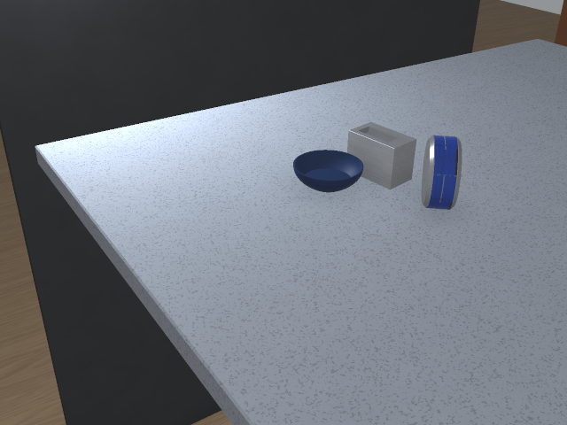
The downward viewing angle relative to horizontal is 30°.
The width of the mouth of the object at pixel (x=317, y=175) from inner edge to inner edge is 8.4cm.
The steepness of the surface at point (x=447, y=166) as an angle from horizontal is 54°.
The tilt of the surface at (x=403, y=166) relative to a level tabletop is 90°.
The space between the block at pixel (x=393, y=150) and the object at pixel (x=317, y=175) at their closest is 0.4cm.
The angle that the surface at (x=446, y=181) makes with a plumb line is 12°.
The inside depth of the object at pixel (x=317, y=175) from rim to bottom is 2.1cm.
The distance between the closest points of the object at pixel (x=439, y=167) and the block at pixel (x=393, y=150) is 2.2cm.
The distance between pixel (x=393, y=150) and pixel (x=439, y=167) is 8.2cm.
